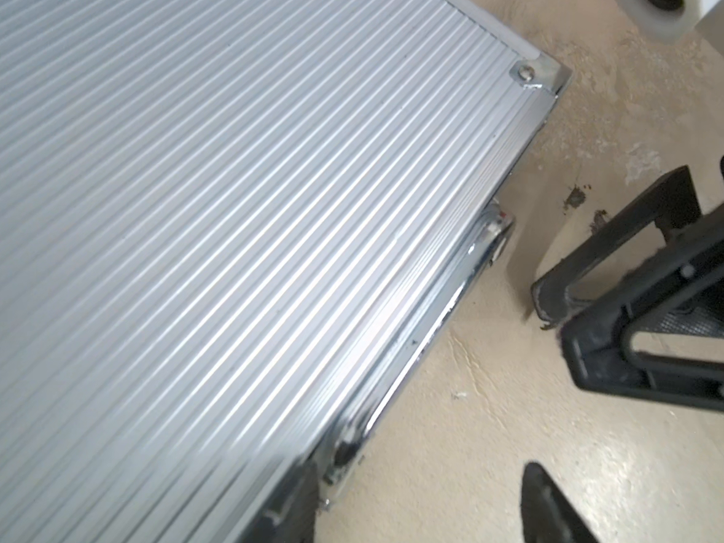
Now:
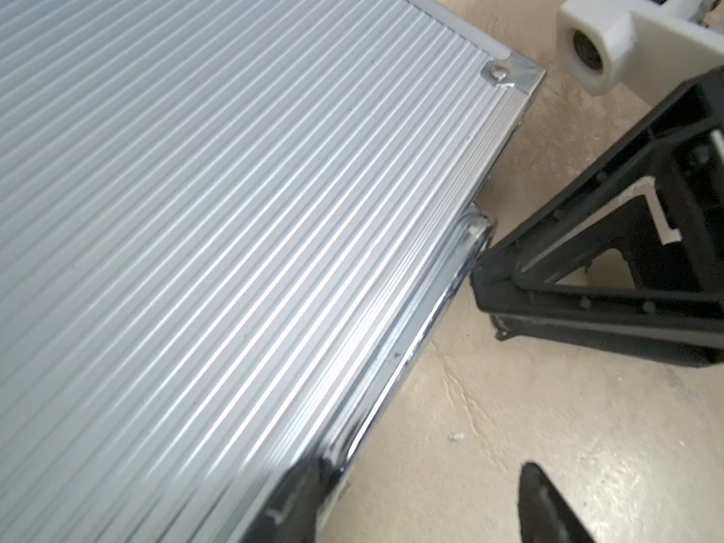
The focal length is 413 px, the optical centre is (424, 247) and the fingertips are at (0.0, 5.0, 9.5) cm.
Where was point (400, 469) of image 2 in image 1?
[405, 420]
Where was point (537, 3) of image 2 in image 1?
out of view
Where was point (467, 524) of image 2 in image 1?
[466, 474]
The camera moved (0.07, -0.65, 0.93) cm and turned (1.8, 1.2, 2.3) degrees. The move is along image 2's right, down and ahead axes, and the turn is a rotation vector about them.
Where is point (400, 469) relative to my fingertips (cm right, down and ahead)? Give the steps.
Match in image 1: (405, 420)
Lens distortion: small, but non-square pixels can throw off triangulation
Depth ≈ 14.7 cm
Right of the camera ≈ -0.8 cm
Down from the camera ≈ 7.4 cm
Offset = (right, down, depth) − fingertips = (-0.8, 7.4, 14.7) − (0.0, 5.0, 9.5) = (-0.8, 2.4, 5.2) cm
Is that point where the fingertips would close? no
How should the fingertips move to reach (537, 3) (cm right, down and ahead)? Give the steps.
Match in image 1: out of view, so can't triangulate
Depth ≈ 25.1 cm
Right of the camera ≈ 6.9 cm
Down from the camera ≈ -13.9 cm
Offset = (right, down, depth) − fingertips = (6.9, -13.9, 25.1) − (0.0, 5.0, 9.5) = (6.9, -18.9, 15.6) cm
Is that point where the fingertips would close? no
